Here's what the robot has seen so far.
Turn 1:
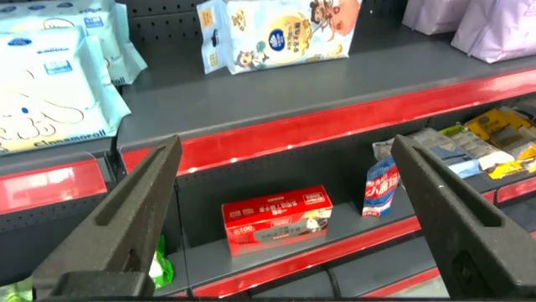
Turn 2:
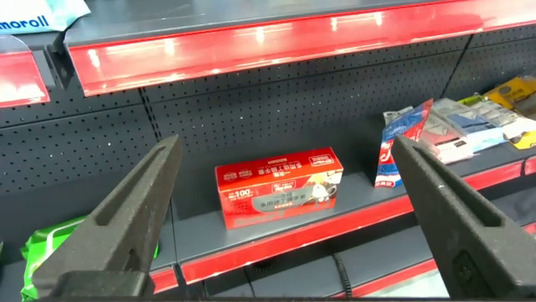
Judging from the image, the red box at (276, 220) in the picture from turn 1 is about 24 centimetres long.
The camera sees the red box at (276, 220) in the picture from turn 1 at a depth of 59 centimetres.
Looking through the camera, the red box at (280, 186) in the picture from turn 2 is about 52 centimetres away.
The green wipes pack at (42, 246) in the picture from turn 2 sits 50 centimetres from the camera.
